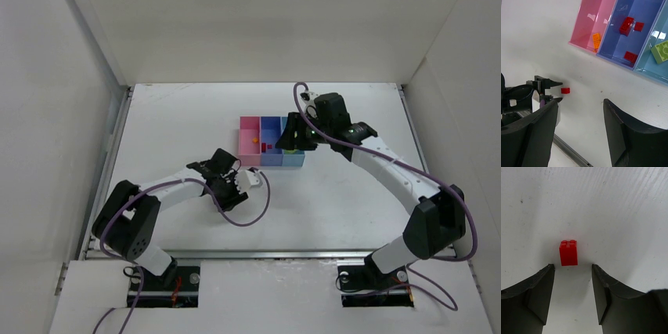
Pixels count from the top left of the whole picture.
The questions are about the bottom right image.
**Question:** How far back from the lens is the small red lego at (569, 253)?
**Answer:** 5.0 in.

